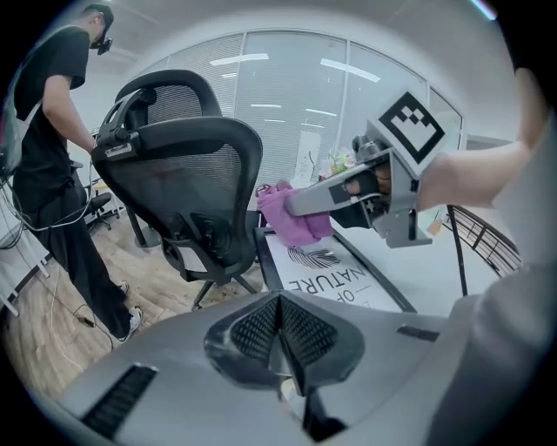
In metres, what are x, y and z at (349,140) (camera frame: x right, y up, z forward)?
(0.763, 0.899, 1.167)

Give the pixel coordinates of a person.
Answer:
(51, 130)

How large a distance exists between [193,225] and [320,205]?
1.623ft

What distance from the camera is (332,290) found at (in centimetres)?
13.4

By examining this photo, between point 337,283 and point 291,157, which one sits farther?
point 291,157

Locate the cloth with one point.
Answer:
(301, 228)

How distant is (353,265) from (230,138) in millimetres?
274

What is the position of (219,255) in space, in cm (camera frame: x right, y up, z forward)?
(-24.5, -13.1, 51.8)

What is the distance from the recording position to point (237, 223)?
390 millimetres

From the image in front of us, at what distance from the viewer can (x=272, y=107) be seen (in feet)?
3.593

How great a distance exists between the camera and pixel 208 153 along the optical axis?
22.6 centimetres

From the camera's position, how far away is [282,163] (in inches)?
54.15

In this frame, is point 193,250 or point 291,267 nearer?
point 291,267

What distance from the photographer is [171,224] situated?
0.454 meters

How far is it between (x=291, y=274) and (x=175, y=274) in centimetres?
113.8

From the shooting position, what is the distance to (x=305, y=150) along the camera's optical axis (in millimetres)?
692

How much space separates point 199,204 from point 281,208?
303 mm

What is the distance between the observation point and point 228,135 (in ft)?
0.588

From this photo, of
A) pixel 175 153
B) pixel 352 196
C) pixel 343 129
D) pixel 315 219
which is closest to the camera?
pixel 352 196
